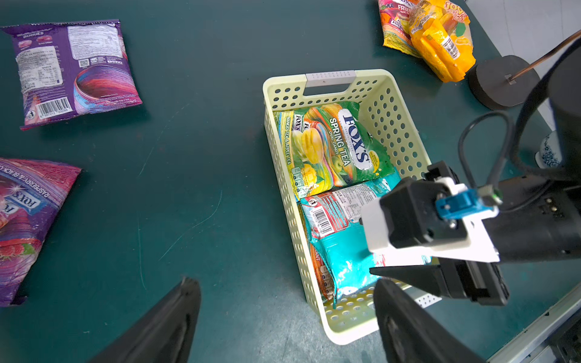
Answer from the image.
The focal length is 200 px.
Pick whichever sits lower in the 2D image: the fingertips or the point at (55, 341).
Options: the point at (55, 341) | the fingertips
the point at (55, 341)
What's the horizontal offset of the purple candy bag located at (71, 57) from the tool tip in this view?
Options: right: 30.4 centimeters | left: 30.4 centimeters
left: 30.4 centimeters
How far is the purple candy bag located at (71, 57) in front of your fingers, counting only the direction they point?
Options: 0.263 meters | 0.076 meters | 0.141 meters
0.263 meters
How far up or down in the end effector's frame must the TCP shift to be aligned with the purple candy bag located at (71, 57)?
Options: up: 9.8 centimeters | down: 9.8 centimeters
up: 9.8 centimeters
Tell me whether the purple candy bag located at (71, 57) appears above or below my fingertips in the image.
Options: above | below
above
